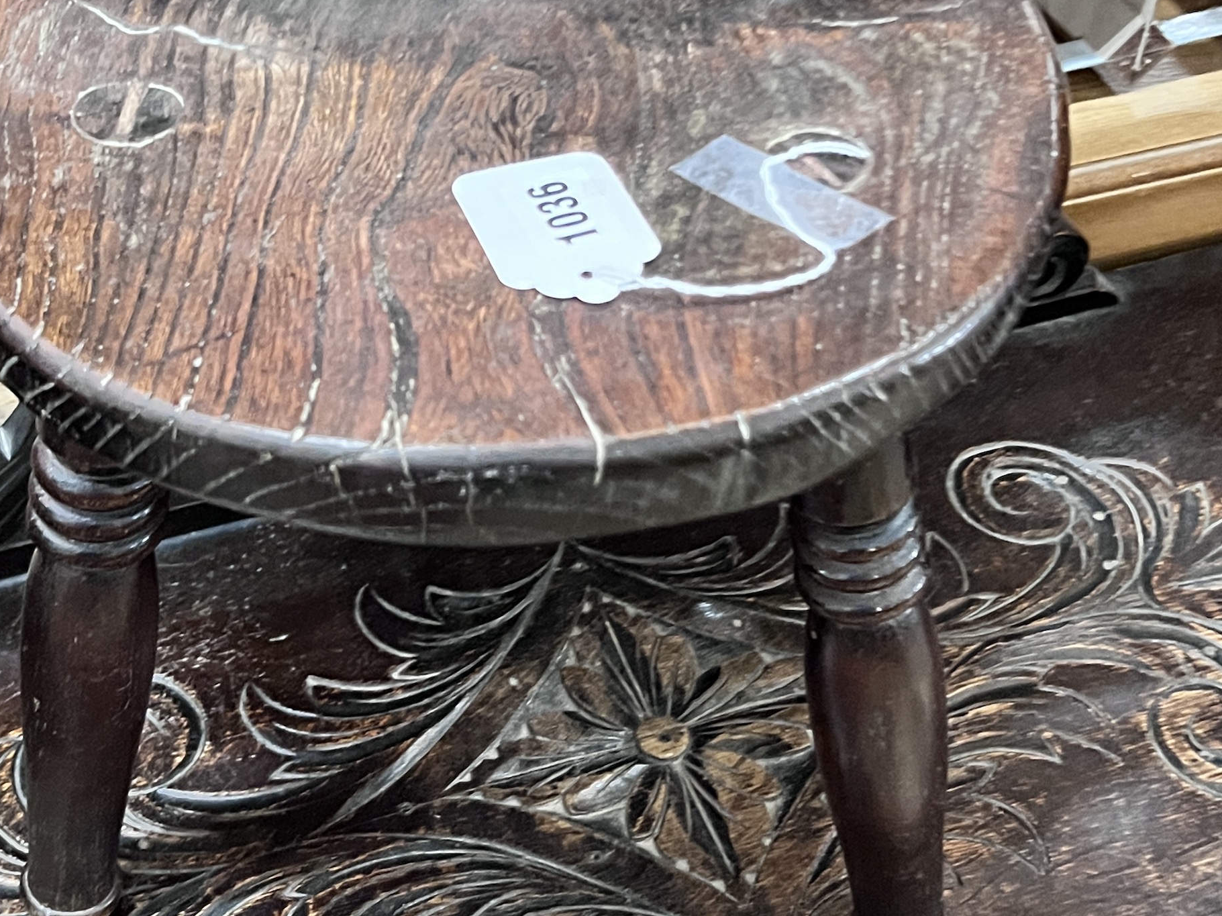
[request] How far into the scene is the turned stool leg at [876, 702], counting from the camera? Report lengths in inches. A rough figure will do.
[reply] ~31 in
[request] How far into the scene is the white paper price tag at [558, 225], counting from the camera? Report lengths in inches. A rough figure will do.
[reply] ~28 in
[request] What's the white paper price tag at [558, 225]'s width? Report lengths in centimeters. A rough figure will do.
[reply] ~3 cm
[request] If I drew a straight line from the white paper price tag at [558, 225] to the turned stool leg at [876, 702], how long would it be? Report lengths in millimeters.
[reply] ~154 mm
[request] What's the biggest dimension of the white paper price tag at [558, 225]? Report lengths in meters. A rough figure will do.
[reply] ~0.05 m
